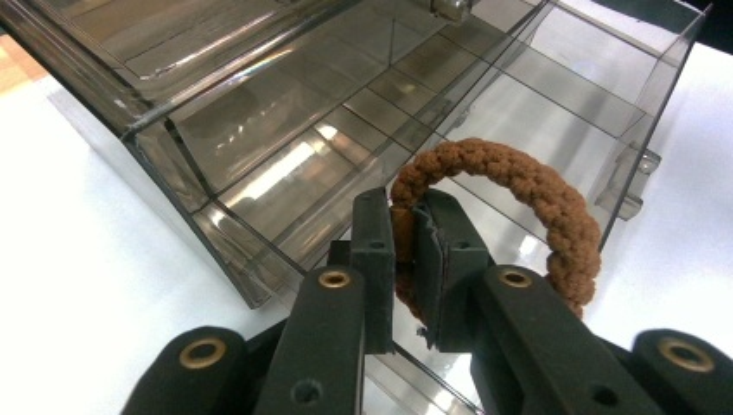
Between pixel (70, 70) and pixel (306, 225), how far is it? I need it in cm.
Somewhere around 10.5 centimetres.
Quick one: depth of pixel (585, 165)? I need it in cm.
Its depth is about 19.9 centimetres.
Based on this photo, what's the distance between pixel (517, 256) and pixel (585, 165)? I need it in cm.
Around 7.2 centimetres.
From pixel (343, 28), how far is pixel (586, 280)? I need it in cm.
Best guess: 8.3 centimetres.
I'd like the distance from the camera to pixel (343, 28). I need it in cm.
It's about 9.7 centimetres away.
